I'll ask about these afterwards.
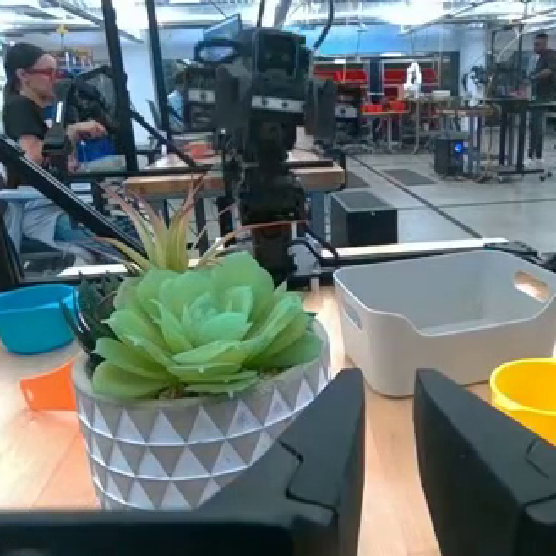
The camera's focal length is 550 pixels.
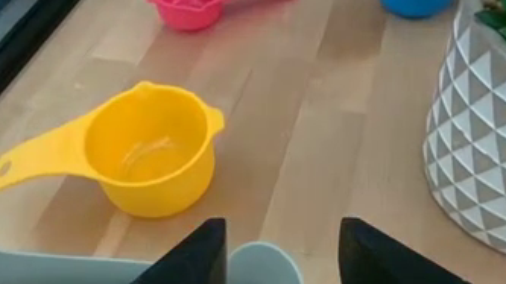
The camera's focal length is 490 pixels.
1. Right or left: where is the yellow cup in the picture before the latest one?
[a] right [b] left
a
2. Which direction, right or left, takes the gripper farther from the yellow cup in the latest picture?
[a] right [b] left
a
